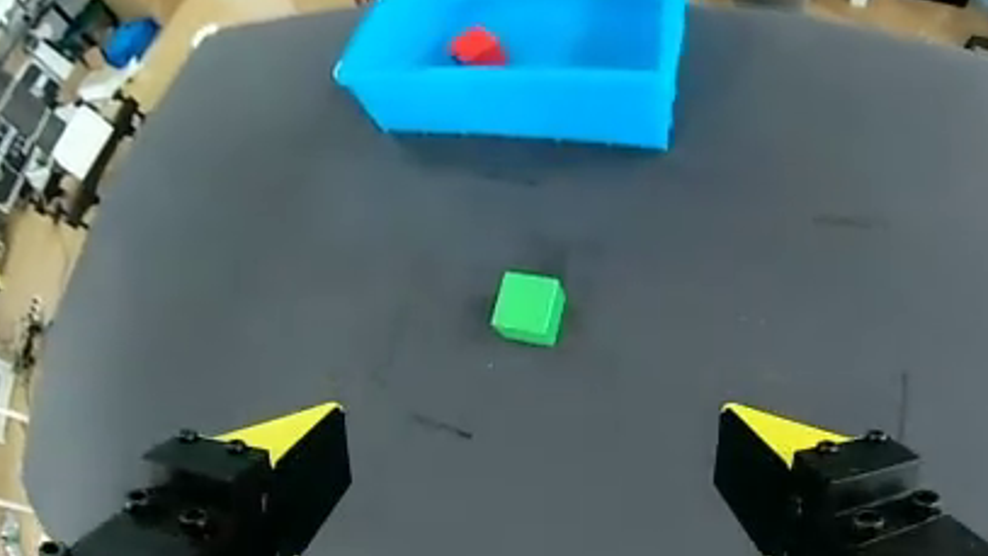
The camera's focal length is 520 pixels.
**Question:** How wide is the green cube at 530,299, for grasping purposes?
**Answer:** About 3.3 cm

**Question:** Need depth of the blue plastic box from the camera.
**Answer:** About 38.7 cm

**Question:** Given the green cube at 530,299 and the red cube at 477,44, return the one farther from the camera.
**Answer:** The red cube

